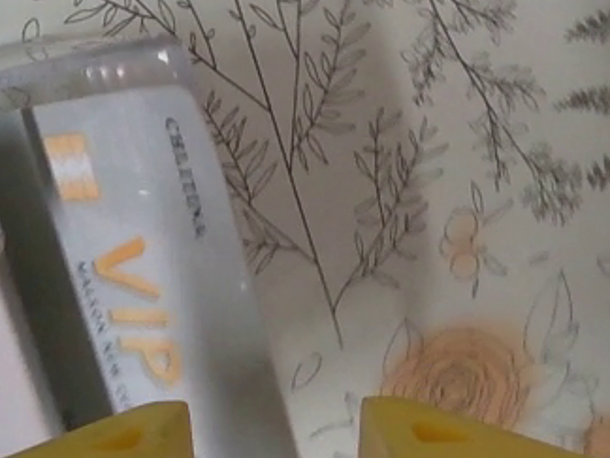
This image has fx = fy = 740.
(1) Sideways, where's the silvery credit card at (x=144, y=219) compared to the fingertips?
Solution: Left by 20 millimetres
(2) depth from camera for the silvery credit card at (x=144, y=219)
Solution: Approx. 112 millimetres
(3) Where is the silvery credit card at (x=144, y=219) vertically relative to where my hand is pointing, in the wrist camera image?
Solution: Up by 15 millimetres
